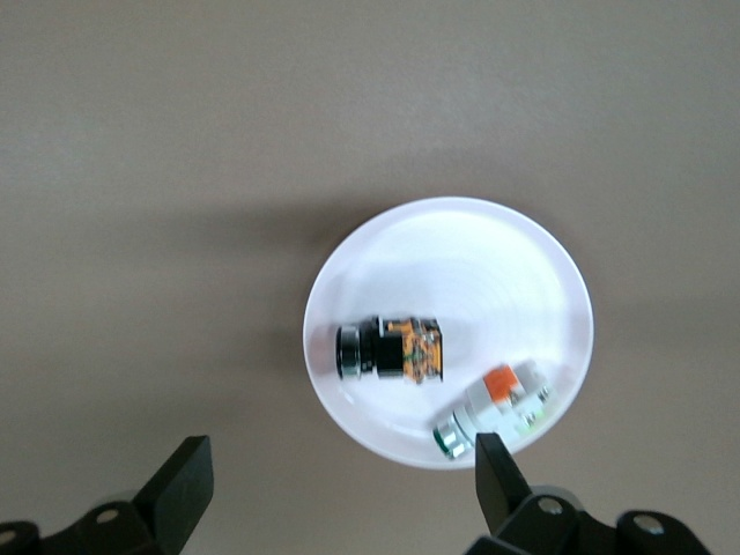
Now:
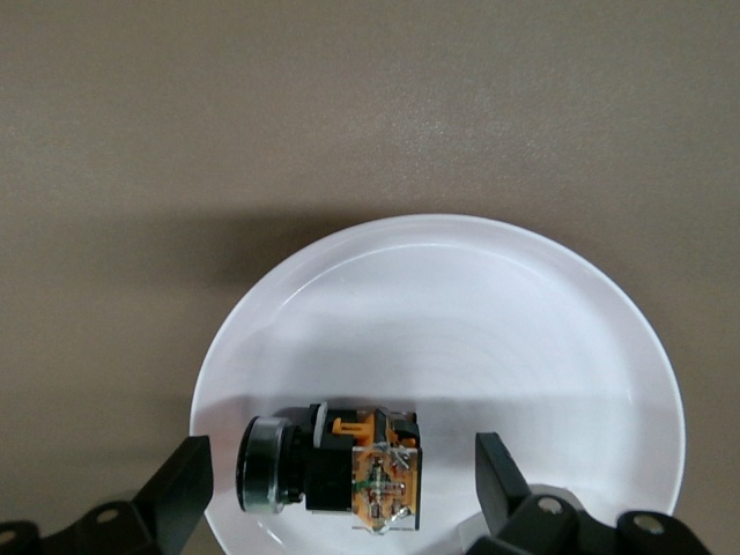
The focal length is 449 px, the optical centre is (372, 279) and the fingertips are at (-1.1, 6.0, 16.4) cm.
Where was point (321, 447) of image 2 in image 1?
[384, 336]
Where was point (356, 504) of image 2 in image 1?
[406, 368]
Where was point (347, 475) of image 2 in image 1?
[400, 351]
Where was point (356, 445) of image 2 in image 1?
[403, 334]
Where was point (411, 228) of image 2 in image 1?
[428, 206]
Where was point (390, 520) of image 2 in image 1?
[426, 376]
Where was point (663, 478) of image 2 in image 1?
[583, 341]
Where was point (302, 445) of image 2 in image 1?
[373, 336]
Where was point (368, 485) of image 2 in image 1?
[412, 356]
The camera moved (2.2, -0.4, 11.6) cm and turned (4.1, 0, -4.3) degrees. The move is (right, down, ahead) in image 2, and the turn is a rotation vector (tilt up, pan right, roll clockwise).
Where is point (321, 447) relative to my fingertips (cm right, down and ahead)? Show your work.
Same point in image 1: (384, 336)
Lens distortion: small
With the camera's turn undone = (384, 336) rotated by (-4.1, 0, 4.3) degrees = (379, 370)
Shift in y = 370 − 447 = -77 px
Pixels from centre = 370 − 279 = 91 px
Depth = (focal length × move down − pixels from centre × move ahead) / shift = (449 × (-0.4) − 91 × 11.6) / (-77) = (-179.6 − 1055.6) / (-77) = -1235.2 / (-77) = 16.0 cm
Right of the camera = (x − centre x) × depth / focal length = (321 − 372) × 16.0 / 449 = -1.8 cm
Down from the camera = (y − centre y) × depth / focal length = (447 − 279) × 16.0 / 449 = 6.0 cm
Offset = (right, down, depth) − fingertips = (-1.8, 6.0, 16.0) − (-1.1, 6.0, 16.4) = (-0.7, 0.0, -0.4) cm
If I closed now, would that point be between the fingertips? yes
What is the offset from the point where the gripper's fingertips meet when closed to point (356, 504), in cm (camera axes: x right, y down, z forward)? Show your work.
Same point in image 1: (406, 368)
Lens distortion: small
With the camera's turn undone = (406, 368) rotated by (-4.1, 0, 4.3) degrees = (398, 404)
Shift in y = 404 − 504 = -100 px
Pixels from centre = 404 − 279 = 125 px
Depth = (focal length × move down − pixels from centre × move ahead) / shift = (449 × (-0.4) − 125 × 11.6) / (-100) = (-179.6 − 1450) / (-100) = -1629.6 / (-100) = 16.3 cm
Right of the camera = (x − centre x) × depth / focal length = (356 − 372) × 16.3 / 449 = -0.6 cm
Down from the camera = (y − centre y) × depth / focal length = (504 − 279) × 16.3 / 449 = 8.2 cm
Offset = (right, down, depth) − fingertips = (-0.6, 8.2, 16.3) − (-1.1, 6.0, 16.4) = (0.5, 2.2, -0.1) cm
If I closed now, would that point be between the fingertips? no
